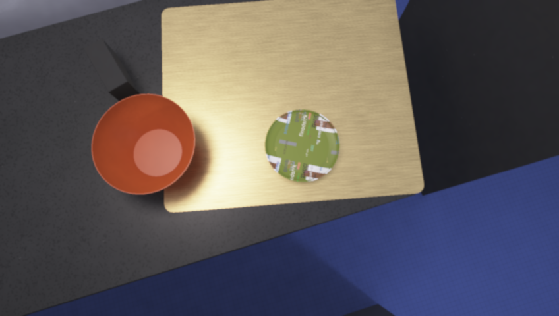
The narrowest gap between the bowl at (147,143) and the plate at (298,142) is 13.7 centimetres.
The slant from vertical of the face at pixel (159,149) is 90 degrees.
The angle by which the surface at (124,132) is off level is 57 degrees.
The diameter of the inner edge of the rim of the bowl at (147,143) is 18.2 centimetres.
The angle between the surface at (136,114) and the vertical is 30 degrees.
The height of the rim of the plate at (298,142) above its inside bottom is 0.9 centimetres.
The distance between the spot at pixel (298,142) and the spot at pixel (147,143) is 30.0 centimetres.
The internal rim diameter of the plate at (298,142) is 14.3 centimetres.
